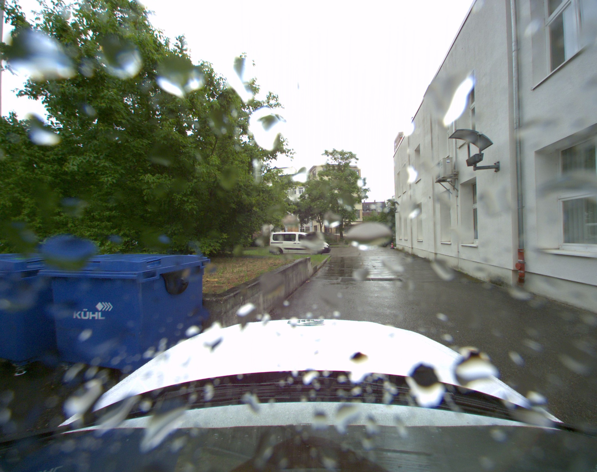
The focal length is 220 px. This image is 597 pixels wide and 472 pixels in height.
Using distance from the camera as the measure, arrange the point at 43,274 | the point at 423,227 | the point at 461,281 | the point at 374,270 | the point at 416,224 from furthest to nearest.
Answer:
the point at 416,224, the point at 423,227, the point at 374,270, the point at 461,281, the point at 43,274

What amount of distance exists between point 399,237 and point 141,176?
1916 centimetres

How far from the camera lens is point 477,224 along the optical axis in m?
7.38

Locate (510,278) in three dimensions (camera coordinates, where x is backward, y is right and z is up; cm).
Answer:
(-589, 547, -114)

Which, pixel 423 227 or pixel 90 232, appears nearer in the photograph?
pixel 90 232

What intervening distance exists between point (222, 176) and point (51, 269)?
4.12 metres

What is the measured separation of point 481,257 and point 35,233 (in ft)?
39.4

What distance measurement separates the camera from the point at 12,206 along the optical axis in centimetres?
499

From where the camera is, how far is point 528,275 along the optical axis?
5484 millimetres

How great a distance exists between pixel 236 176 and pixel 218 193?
3.39 metres

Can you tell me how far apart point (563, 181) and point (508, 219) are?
1248 mm

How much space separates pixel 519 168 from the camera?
220 inches

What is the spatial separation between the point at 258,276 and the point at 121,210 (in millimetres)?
4834

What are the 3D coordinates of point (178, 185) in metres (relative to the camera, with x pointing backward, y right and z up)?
(-5.76, -3.21, 1.25)

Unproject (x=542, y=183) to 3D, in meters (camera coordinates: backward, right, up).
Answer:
(-5.20, 5.58, 1.18)

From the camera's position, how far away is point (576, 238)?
493cm

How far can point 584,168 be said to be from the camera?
4723 millimetres

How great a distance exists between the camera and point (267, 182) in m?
8.94

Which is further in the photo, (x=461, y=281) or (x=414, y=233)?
(x=414, y=233)

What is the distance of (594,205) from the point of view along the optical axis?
4283 mm

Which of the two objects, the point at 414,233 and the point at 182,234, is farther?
the point at 414,233

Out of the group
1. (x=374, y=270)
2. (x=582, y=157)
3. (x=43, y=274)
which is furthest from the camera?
(x=374, y=270)

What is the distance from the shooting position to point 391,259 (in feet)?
42.9
